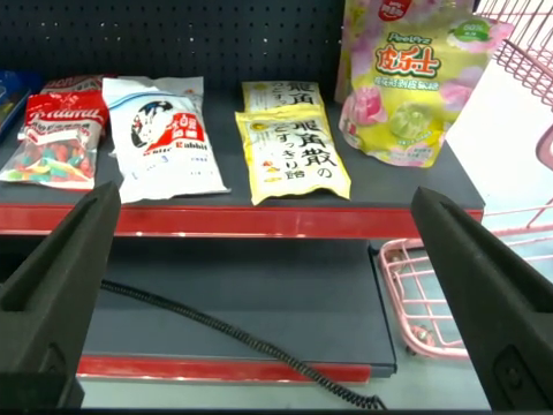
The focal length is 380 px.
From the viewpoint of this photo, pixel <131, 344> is 68.6 centimeters away.
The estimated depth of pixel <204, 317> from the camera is 72.8 centimeters.
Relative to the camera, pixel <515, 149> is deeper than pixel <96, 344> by 61.9 centimeters.
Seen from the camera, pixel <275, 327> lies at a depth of 73.9 centimeters.
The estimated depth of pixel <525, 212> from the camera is 109.2 centimeters.
